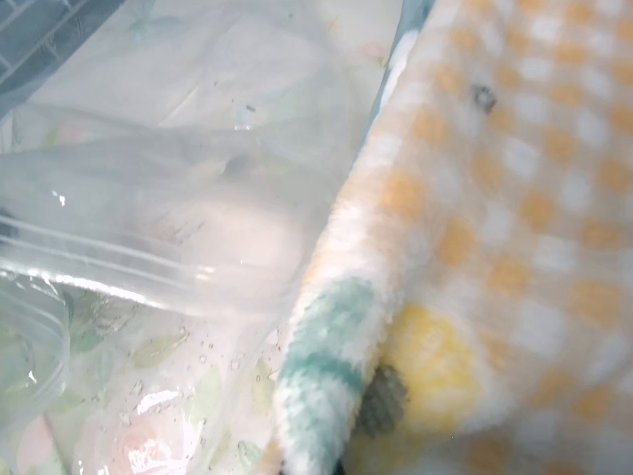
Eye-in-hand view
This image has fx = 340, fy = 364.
Is the point at column 204, row 333 farther from the camera than the point at column 298, row 467?
yep
Length of the straight line joining the point at column 412, row 154 and the point at column 330, row 97, in cm? A rough figure will do. Digits only.
33
Is the camera more than 70 centimetres away from the point at column 330, row 97?
nope
Let me know the depth of the point at column 287, row 85. Give it in cm. A rough figure will do. Digits only.
43
